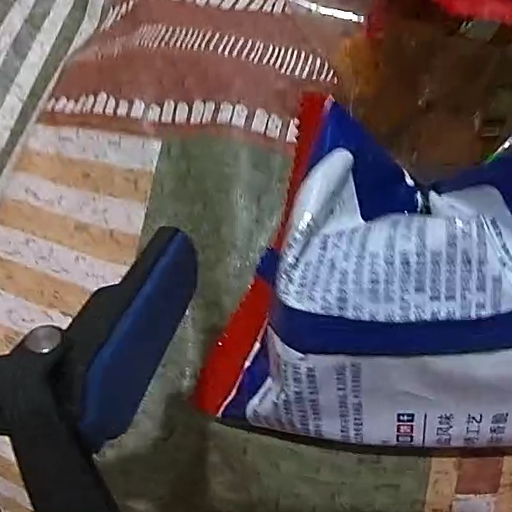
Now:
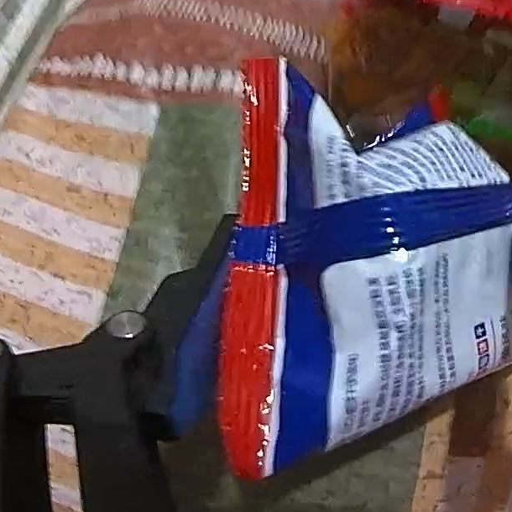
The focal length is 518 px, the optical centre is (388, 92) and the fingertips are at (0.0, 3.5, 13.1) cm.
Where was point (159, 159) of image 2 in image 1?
[163, 194]
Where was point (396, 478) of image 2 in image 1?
out of view
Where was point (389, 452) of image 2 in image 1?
[393, 489]
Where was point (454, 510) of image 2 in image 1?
out of view
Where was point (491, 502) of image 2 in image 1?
out of view
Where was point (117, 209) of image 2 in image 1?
[122, 246]
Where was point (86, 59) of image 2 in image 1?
[90, 96]
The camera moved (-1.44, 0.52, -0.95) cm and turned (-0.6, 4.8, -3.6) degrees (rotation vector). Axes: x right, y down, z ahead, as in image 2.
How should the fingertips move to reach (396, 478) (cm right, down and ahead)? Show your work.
Same point in image 1: out of view, so can't triangulate
Estimated depth ≈ 11.5 cm
Right of the camera ≈ 0.2 cm
Down from the camera ≈ 10.8 cm
Offset = (right, down, depth) - fingertips = (0.2, 10.8, 11.5) - (0.0, 3.5, 13.1) = (0.2, 7.3, -1.6) cm
Would the fingertips close on that exact spot? no
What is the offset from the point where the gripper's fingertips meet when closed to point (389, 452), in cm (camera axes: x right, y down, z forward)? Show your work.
Same point in image 1: (393, 489)
Lens distortion: too large to triangulate
Estimated depth ≈ 11.8 cm
Right of the camera ≈ 0.0 cm
Down from the camera ≈ 10.0 cm
Offset = (right, down, depth) - fingertips = (0.0, 10.0, 11.8) - (0.0, 3.5, 13.1) = (0.0, 6.5, -1.3) cm
Would the fingertips close on that exact spot? no
